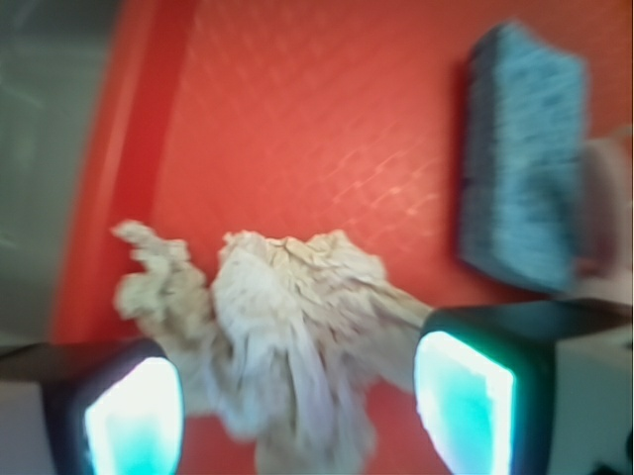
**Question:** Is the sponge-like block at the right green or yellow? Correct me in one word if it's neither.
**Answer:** Blue

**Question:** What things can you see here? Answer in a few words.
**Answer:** Crumpled paper or cloth, a sponge-like block, a red tray, a pinkish object, gripper fingers

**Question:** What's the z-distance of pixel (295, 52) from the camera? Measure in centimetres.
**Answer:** 11

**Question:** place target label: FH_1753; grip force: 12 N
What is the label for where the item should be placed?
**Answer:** The place target label is FH_1753.

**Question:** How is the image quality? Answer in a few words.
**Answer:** Blurry, with glare on the gripper

